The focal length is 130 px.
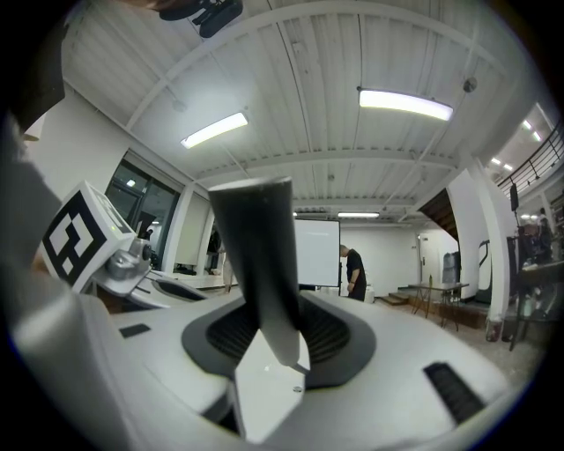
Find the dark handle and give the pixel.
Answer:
(259, 255)

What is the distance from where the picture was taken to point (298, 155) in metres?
2.220

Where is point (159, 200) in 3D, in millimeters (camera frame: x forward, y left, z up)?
(2582, 2993, 558)

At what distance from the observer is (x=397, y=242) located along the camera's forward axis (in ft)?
12.835

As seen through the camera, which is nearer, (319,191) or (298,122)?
(298,122)

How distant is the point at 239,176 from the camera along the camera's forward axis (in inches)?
121.59

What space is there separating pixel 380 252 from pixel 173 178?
265.76 inches

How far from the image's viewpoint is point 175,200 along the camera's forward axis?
2940 millimetres

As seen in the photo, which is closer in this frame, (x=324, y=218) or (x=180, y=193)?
(x=180, y=193)

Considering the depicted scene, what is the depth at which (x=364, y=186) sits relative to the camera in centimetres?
285.0

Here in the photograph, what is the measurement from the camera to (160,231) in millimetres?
2659

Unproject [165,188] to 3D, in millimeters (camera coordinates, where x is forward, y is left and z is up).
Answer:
(2660, 2886, 877)

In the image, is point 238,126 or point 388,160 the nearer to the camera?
point 238,126

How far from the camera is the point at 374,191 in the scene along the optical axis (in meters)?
2.961

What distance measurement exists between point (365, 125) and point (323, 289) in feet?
15.651

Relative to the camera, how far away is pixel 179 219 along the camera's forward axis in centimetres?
277.1

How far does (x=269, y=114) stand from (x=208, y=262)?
15.008 feet

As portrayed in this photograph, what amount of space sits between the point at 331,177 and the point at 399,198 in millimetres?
2259
